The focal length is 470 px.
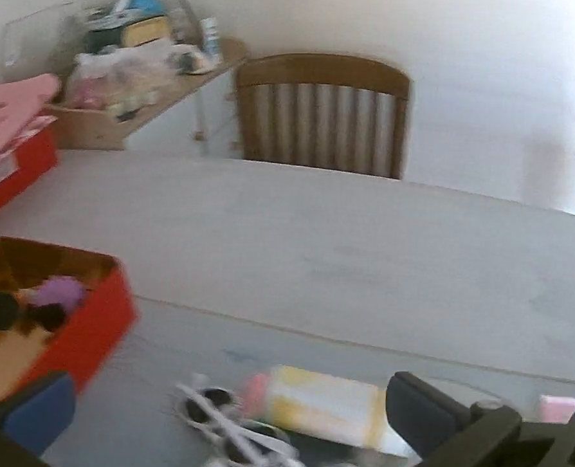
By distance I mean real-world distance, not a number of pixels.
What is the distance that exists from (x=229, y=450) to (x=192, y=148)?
2.724 ft

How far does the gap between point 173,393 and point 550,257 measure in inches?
16.77

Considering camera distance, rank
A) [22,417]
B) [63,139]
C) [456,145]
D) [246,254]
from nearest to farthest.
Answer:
[22,417]
[246,254]
[63,139]
[456,145]

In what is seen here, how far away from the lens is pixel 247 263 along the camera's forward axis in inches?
19.63

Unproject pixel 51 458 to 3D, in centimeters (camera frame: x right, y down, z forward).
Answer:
(-17.5, 16.9, 30.0)

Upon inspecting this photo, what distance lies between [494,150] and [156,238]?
98.3cm

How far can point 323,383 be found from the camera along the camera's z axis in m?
0.311

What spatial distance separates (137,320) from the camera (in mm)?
432

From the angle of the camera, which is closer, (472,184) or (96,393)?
(96,393)

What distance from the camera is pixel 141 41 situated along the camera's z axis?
100.1 cm

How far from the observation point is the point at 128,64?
83.8cm

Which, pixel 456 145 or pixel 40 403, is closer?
pixel 40 403

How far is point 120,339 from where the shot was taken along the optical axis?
0.407 metres

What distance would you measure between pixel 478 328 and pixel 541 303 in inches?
3.31

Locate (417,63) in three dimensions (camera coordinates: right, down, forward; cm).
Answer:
(33.5, -43.2, 113.4)

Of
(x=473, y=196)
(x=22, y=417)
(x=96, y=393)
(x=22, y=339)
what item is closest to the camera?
(x=22, y=417)

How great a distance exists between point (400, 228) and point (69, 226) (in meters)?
0.415

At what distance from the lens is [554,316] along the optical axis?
1.353 feet

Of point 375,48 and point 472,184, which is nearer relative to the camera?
point 375,48

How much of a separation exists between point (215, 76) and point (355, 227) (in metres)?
0.686

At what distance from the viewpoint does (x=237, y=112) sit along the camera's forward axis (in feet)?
4.038

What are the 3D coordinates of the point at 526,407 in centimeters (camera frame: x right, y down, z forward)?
(19.5, 13.4, 33.1)

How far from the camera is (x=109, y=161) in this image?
73.7 centimetres
